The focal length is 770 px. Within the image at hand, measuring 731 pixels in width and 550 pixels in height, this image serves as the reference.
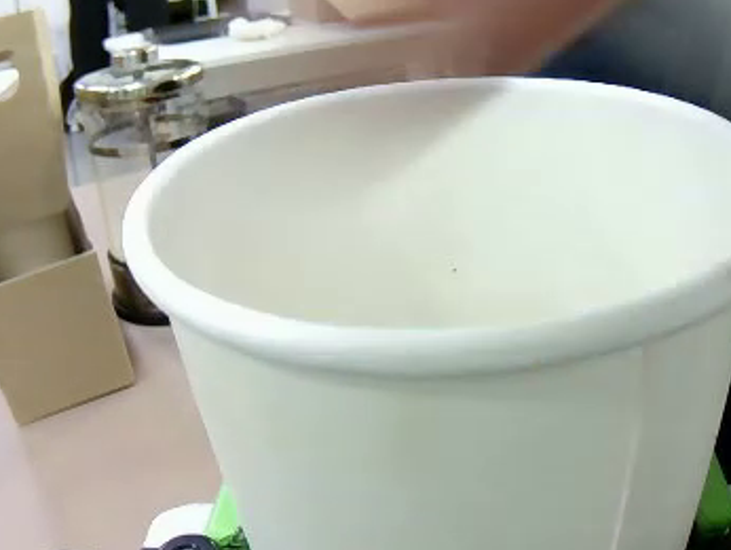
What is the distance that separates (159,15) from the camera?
3.952 meters

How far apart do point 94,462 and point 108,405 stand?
0.180ft

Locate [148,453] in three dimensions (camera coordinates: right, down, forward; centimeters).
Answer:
(-11.9, 9.7, 40.1)

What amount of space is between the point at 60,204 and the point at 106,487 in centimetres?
20.5

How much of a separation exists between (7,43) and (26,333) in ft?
0.588

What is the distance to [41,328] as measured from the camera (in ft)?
1.380

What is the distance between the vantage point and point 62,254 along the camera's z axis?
1.687ft

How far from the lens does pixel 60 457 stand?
1.321 ft

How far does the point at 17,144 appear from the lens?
18.08 inches

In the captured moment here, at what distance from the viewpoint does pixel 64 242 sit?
51.1cm

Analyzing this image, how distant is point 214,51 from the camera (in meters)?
1.548

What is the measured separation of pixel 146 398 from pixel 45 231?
0.470 ft

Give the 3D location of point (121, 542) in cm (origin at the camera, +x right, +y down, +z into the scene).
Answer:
(-11.8, 12.8, 34.2)

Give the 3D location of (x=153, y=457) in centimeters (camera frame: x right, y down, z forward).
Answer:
(-11.5, 9.9, 39.8)

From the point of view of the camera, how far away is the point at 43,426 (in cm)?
43.1

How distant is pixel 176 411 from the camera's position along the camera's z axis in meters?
0.434
